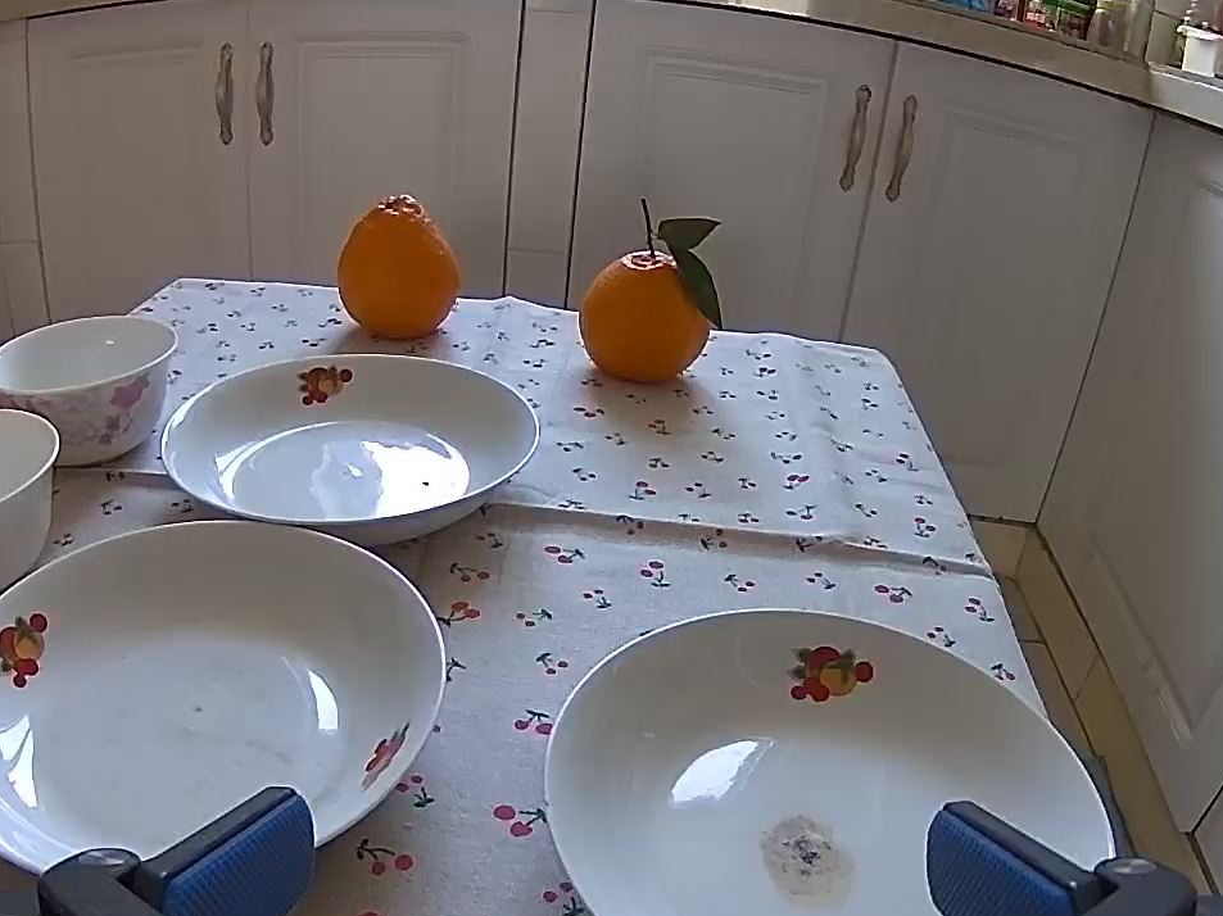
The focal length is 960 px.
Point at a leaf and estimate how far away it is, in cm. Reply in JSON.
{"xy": [694, 272], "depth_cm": 55.2}
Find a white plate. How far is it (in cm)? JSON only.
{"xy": [167, 672], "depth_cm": 32.4}
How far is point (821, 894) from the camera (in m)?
0.283
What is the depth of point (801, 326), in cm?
126.2
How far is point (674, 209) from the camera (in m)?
1.177
